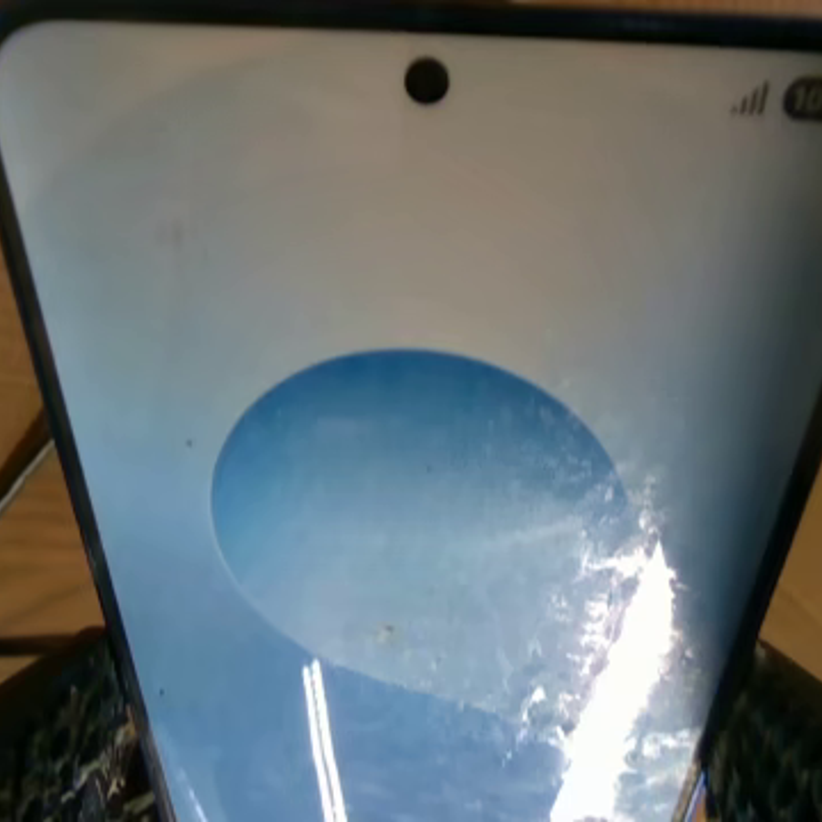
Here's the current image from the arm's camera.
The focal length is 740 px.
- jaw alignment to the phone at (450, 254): Right by 0.2 centimeters and up by 5.6 centimeters.
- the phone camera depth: 6.3 centimeters.
